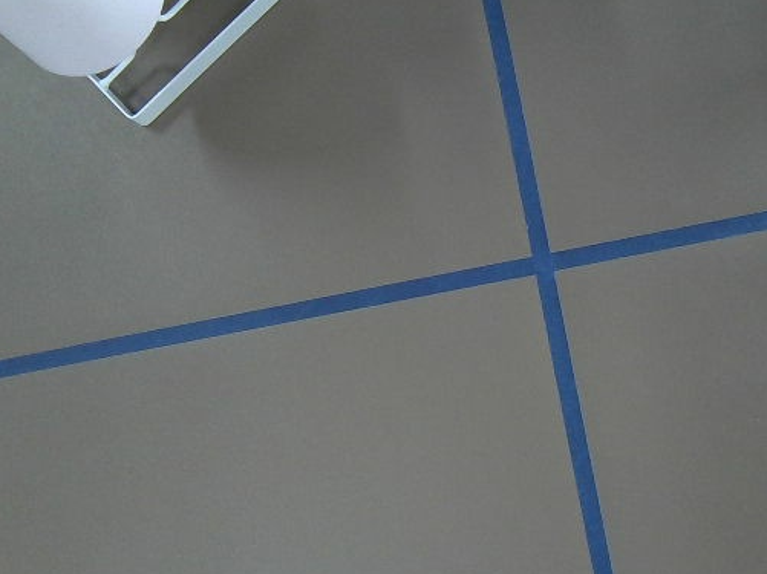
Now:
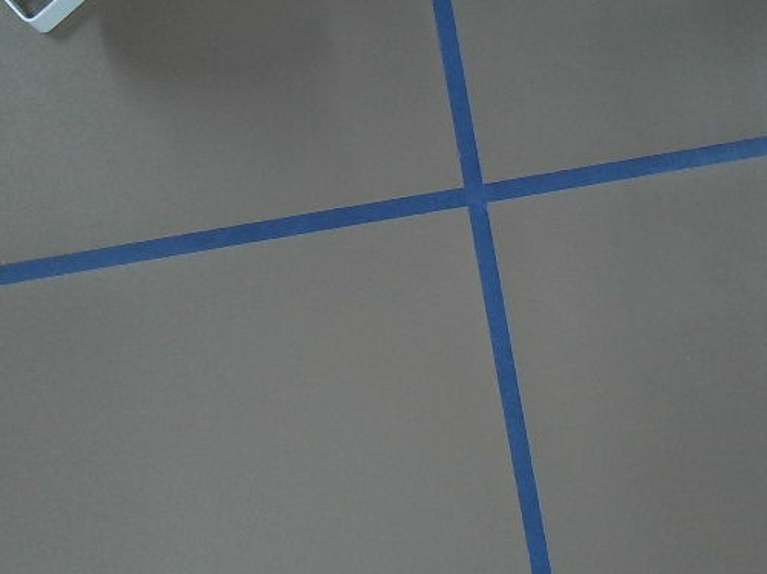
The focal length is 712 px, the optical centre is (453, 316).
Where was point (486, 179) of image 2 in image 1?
[553, 248]
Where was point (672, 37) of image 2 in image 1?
[736, 103]
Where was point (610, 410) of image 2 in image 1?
[680, 473]
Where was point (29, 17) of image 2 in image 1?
[132, 114]
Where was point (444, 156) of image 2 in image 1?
[512, 228]
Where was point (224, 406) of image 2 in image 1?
[309, 467]
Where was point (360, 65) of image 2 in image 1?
[431, 143]
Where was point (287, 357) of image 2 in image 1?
[366, 421]
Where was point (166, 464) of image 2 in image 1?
[257, 521]
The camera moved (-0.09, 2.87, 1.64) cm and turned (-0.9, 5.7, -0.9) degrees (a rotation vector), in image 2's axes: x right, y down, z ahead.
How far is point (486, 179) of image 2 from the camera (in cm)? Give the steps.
Match in image 1: (553, 248)
Lens distortion: small
With the camera's turn undone = (553, 248) rotated by (0.9, -5.7, 0.9) degrees = (483, 238)
Disparity in y = 238 - 179 = 59 px
Pixels from centre = 238 - 316 = -78 px
Depth = (focal length × move down - pixels from centre × move ahead) / disparity = (712 × 2.87 - (-78) × 1.64) / 59 = (2043.44 - (-127.92)) / 59 = 2171.36 / 59 = 36.8 cm
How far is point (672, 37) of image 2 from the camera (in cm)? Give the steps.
Match in image 1: (736, 103)
Lens distortion: small
With the camera's turn undone = (736, 103) rotated by (0.9, -5.7, 0.9) degrees = (661, 102)
Disparity in y = 102 - 37 = 65 px
Pixels from centre = 102 - 316 = -214 px
Depth = (focal length × move down - pixels from centre × move ahead) / disparity = (712 × 2.87 - (-214) × 1.64) / 65 = (2043.44 - (-350.96)) / 65 = 2394.4 / 65 = 36.8 cm
